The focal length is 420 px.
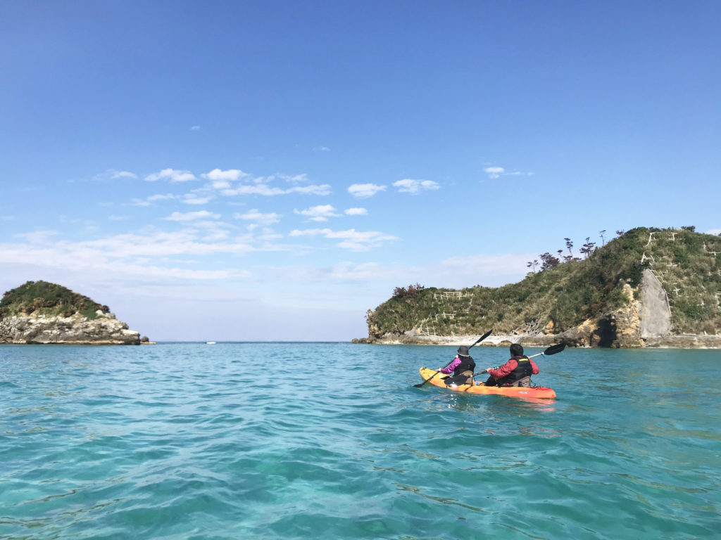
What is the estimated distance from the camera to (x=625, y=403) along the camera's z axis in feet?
43.3

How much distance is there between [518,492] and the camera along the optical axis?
5.99 metres

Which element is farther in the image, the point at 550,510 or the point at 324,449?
the point at 324,449

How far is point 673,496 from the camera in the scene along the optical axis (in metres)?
5.79

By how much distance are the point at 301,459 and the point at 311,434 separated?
1805 millimetres

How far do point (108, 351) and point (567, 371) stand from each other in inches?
1667

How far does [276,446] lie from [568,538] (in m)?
5.37

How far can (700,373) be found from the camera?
70.6 feet

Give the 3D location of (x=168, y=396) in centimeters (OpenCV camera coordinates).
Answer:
(-667, 439, 1462)

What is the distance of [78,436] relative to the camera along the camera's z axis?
8938mm

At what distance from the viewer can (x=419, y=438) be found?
9078 mm

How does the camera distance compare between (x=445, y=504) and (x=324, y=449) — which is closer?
(x=445, y=504)

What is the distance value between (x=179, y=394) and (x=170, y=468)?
29.7 feet

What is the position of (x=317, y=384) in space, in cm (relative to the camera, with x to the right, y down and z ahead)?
(-187, 496, 1814)

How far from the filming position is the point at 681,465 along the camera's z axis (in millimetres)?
7109

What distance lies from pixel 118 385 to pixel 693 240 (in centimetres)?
7060

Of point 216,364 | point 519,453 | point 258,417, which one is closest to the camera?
point 519,453

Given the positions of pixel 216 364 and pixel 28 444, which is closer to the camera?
pixel 28 444

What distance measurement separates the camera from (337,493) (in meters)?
5.95

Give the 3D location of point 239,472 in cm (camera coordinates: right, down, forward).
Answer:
(-194, 326, 675)

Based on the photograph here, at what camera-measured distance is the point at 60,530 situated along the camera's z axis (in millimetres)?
4770

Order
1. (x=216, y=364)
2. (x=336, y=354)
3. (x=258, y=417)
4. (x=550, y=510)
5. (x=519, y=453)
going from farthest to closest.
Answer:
(x=336, y=354) > (x=216, y=364) > (x=258, y=417) > (x=519, y=453) > (x=550, y=510)

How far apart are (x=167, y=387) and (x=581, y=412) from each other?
14.9 m
